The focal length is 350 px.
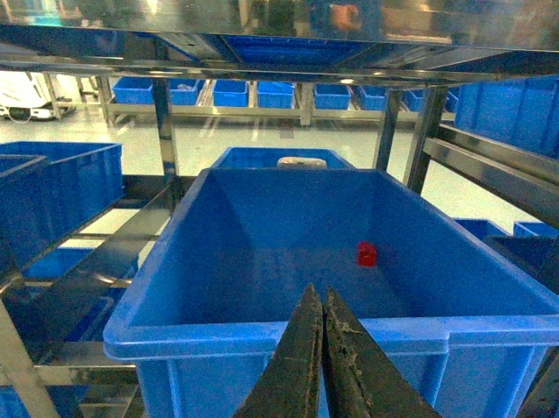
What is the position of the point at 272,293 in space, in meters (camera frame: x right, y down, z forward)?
(-0.012, 0.141, 0.582)

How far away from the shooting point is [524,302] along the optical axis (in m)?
0.296

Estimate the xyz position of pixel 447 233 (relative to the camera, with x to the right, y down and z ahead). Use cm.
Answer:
(20.9, 3.0, 42.6)

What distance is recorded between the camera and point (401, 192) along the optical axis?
57.4 centimetres

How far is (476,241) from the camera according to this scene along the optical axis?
38.0cm

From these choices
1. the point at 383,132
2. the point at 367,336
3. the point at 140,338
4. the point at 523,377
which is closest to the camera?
the point at 367,336

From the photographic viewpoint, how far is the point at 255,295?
0.574 m

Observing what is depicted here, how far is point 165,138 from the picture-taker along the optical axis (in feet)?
3.398

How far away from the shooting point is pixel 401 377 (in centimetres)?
6.5

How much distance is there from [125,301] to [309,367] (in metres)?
0.238

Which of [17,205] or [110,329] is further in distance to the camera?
[17,205]

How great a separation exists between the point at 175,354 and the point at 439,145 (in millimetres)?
918

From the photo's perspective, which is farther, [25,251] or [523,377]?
[25,251]

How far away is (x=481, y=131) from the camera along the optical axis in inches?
37.43

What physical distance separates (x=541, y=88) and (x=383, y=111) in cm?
38.3

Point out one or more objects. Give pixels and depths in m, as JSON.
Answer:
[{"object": "red block", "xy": [367, 254], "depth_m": 0.659}]

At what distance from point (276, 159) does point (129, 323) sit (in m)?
0.907

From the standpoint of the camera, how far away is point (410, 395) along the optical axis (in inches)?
2.40
